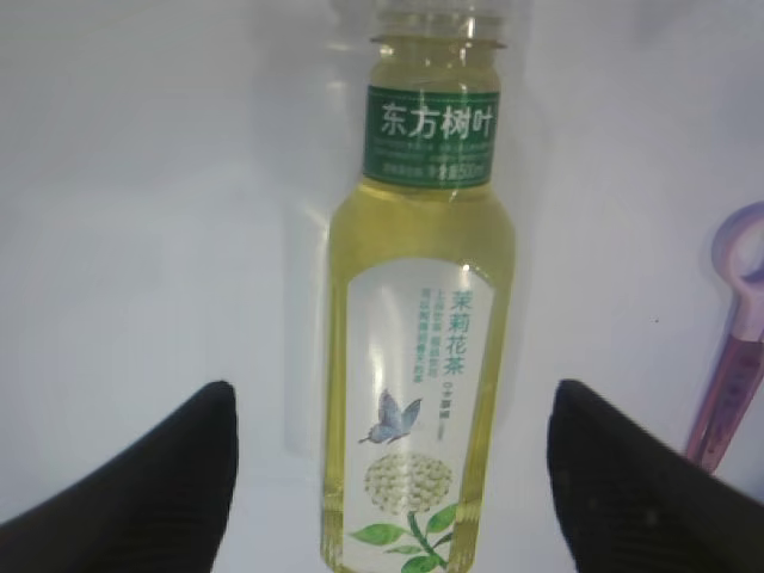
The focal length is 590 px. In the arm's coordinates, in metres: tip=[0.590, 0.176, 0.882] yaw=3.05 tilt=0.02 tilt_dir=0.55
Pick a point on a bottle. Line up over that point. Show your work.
Bottle: at (423, 235)
Going straight down, the gripper lands at: (394, 305)
Error right in the picture ≈ 0.007 m
Error up in the picture ≈ 0.020 m
Picture right, in the arm's axes = (cos(yaw), sin(yaw)) = (cos(3.05), sin(3.05)) = (-0.996, 0.091)
Picture up, in the arm's axes = (-sin(yaw), cos(yaw)) = (-0.091, -0.996)
Move = error right * picture right + error up * picture up = 0.007 * (-0.996, 0.091) + 0.020 * (-0.091, -0.996) = (-0.009, -0.019) m
Target = tip + move = (0.590, 0.176) + (-0.009, -0.019) = (0.581, 0.157) m
Distance to move = sqrt((-0.009)^2 + (-0.019)^2) = 0.021 m
Already lined up (within 0.02 m)? 0.021 >= 0.02, so no
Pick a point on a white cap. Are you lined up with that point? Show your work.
White cap: at (481, 23)
Going straight down, the gripper lands at: (394, 305)
Error right in the picture ≈ 0.028 m
Error up in the picture ≈ 0.077 m
Picture right, in the arm's axes = (cos(yaw), sin(yaw)) = (cos(3.05), sin(3.05)) = (-0.996, 0.091)
Picture up, in the arm's axes = (-sin(yaw), cos(yaw)) = (-0.091, -0.996)
Move = error right * picture right + error up * picture up = 0.028 * (-0.996, 0.091) + 0.077 * (-0.091, -0.996) = (-0.035, -0.074) m
Target = tip + move = (0.590, 0.176) + (-0.035, -0.074) = (0.555, 0.102) m
Distance to move = sqrt((-0.035)^2 + (-0.074)^2) = 0.082 m
Lined up (within 0.02 m)? 0.082 >= 0.02, so no
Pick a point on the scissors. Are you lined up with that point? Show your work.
Scissors: at (735, 381)
Going straight down, the gripper lands at: (394, 305)
Error right in the picture ≈ 0.143 m
Error up in the picture ≈ -0.062 m
Picture right, in the arm's axes = (cos(yaw), sin(yaw)) = (cos(3.05), sin(3.05)) = (-0.996, 0.091)
Picture up, in the arm's axes = (-sin(yaw), cos(yaw)) = (-0.091, -0.996)
Move = error right * picture right + error up * picture up = 0.143 * (-0.996, 0.091) + (-0.062) * (-0.091, -0.996) = (-0.137, 0.075) m
Target = tip + move = (0.590, 0.176) + (-0.137, 0.075) = (0.453, 0.251) m
Distance to move = sqrt((-0.137)^2 + 0.075^2) = 0.156 m
Lined up (within 0.02 m)? 0.156 >= 0.02, so no
